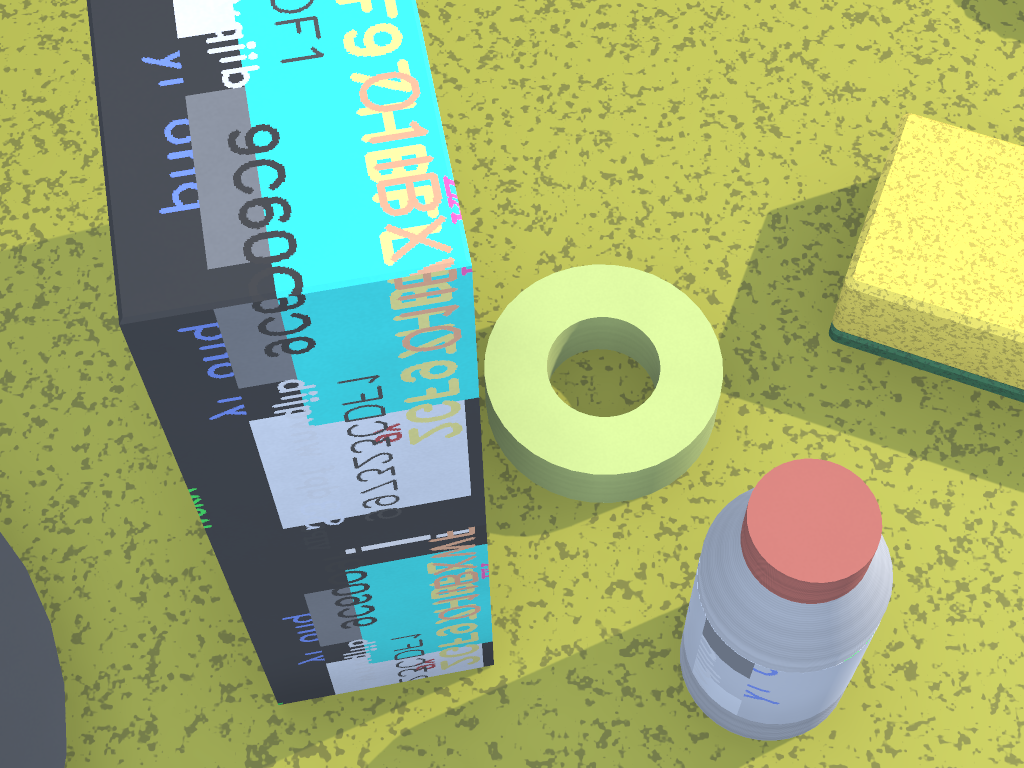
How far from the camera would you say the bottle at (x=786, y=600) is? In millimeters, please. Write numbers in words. Three hundred ninety-four millimetres.
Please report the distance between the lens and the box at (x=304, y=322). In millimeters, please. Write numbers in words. Two hundred ninety-six millimetres.
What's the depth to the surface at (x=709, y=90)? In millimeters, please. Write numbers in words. Five hundred sixty millimetres.
